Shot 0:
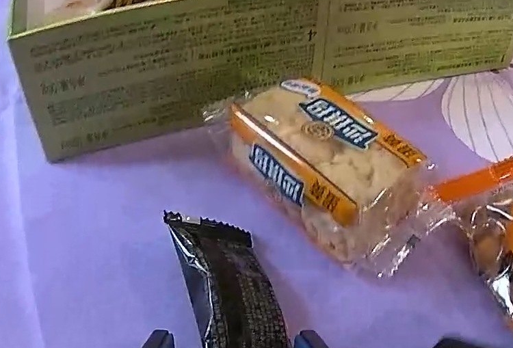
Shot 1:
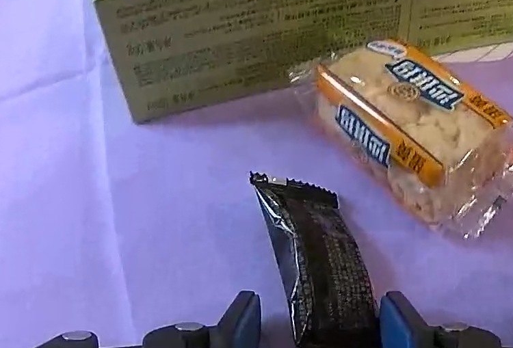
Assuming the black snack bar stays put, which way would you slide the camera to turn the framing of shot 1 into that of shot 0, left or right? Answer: right
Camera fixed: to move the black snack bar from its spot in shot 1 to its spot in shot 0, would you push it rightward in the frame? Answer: no
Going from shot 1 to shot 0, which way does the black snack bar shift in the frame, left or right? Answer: left
